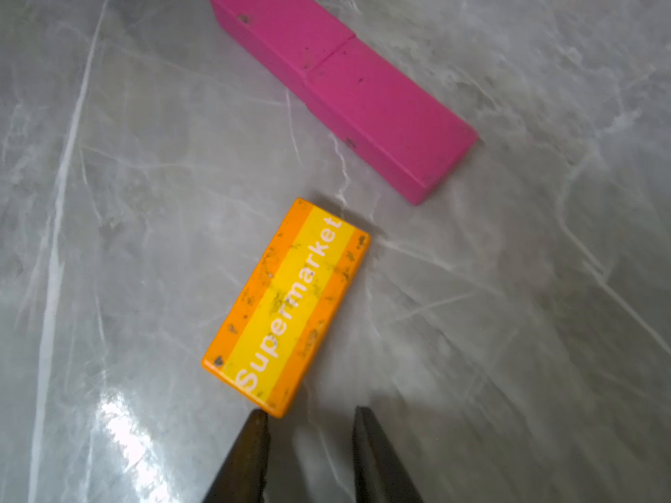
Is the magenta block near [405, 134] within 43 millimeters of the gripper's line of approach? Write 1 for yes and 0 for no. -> 0
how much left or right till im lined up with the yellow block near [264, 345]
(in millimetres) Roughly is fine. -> 14 to the left
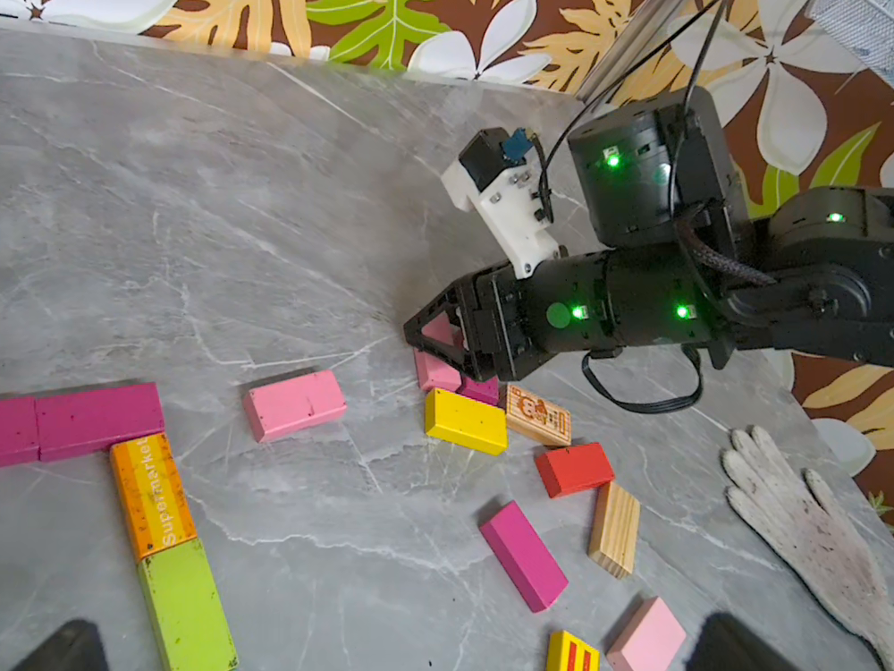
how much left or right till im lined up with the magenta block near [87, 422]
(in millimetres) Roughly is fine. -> 161 to the left
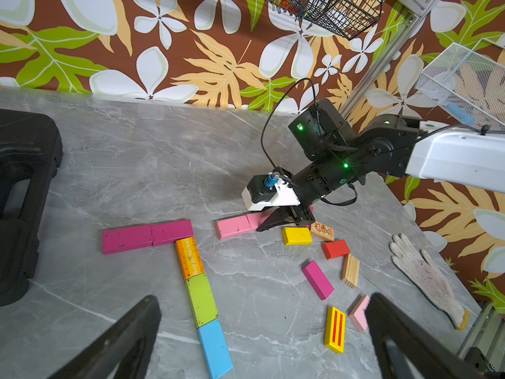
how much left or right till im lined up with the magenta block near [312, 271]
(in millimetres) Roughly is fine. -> 96 to the right
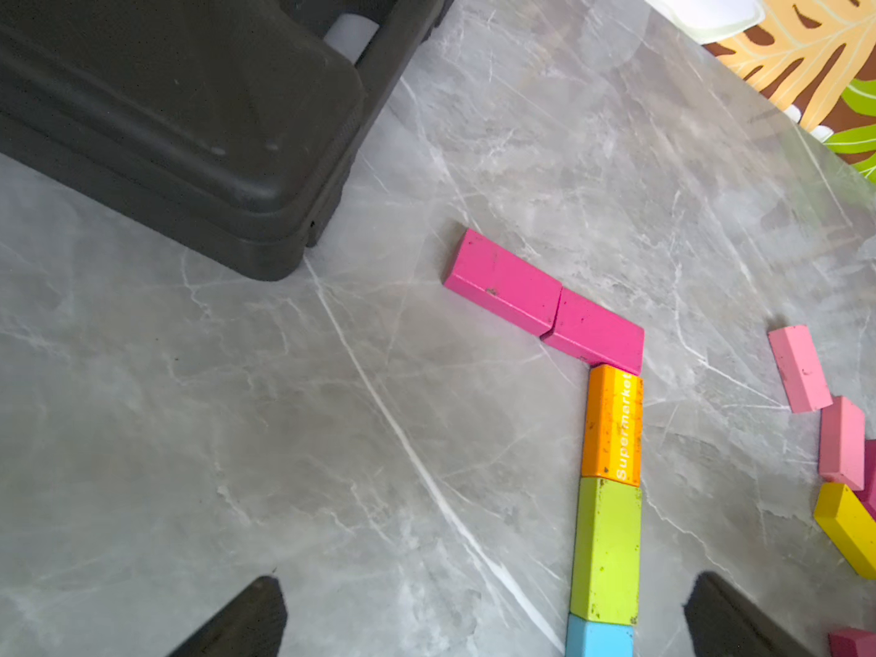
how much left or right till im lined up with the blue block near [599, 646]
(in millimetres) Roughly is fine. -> 53 to the right
